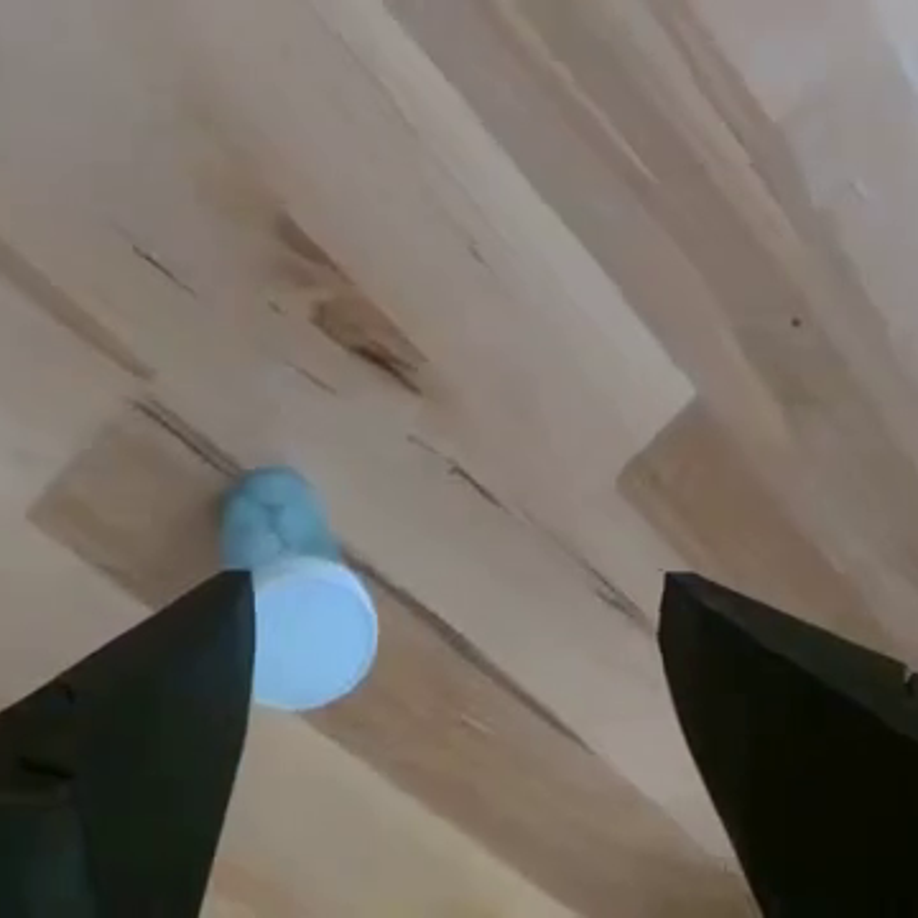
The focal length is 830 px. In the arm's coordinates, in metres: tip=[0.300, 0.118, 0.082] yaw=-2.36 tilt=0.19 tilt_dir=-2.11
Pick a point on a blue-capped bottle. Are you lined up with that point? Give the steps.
Blue-capped bottle: at (297, 592)
Where the gripper would land: (361, 424)
Error right in the image ≈ -0.021 m
Error up in the image ≈ -0.011 m
Image right, in the arm's axes = (cos(yaw), sin(yaw)) = (cos(-2.36), sin(-2.36)) = (-0.710, -0.704)
Image up, in the arm's axes = (-sin(yaw), cos(yaw)) = (0.704, -0.710)
Move = error right × image right + error up × image up = -0.021 × (-0.710, -0.704) + (-0.011) × (0.704, -0.710) = (0.007, 0.023) m
Goal = tip + move = (0.300, 0.118) + (0.007, 0.023) = (0.307, 0.141) m
Length of the move = √(0.007² + 0.023²) = 0.024 m
Lined up (within 0.02 m)? 0.024 ≥ 0.02, so no
